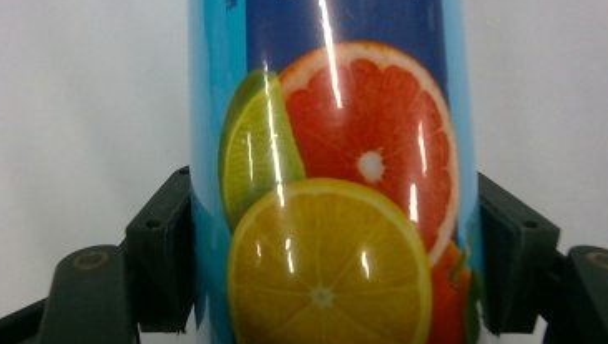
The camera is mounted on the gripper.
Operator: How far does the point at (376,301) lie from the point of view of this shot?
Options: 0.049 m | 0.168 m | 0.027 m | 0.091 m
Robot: 0.049 m
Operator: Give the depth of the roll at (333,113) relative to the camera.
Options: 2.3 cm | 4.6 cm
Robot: 4.6 cm
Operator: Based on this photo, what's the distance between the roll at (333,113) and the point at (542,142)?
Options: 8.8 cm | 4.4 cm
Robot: 8.8 cm
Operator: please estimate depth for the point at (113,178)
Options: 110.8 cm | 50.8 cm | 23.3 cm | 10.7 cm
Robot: 10.7 cm
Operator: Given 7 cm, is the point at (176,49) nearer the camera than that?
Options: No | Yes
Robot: No
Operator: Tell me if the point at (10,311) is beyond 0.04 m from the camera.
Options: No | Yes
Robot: Yes
